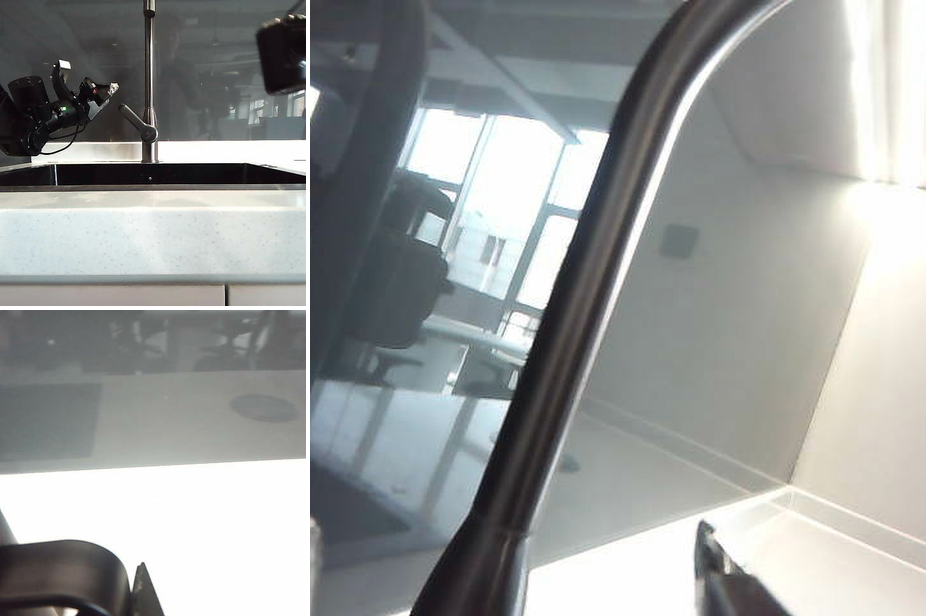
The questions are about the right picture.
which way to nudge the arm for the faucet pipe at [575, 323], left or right right
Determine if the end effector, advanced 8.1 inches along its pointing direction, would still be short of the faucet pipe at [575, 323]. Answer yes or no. no
